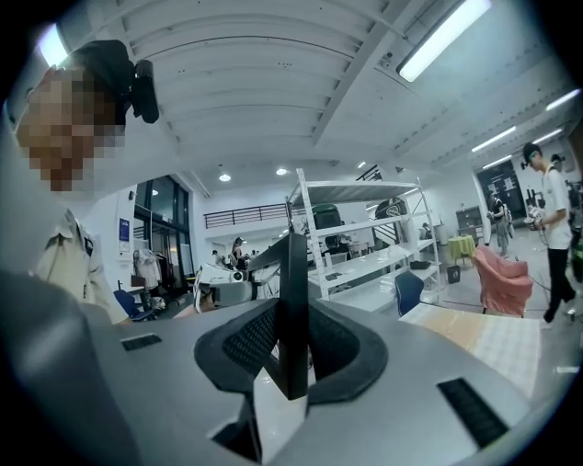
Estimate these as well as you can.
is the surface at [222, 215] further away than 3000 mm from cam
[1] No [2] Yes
2

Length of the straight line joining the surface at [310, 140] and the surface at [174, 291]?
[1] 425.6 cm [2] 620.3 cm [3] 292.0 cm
2

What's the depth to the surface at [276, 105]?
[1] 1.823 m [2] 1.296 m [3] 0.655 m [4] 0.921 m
2

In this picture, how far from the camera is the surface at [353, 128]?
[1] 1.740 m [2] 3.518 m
1

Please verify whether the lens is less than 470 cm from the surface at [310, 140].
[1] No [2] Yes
2

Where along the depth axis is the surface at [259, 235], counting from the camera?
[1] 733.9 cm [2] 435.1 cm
1

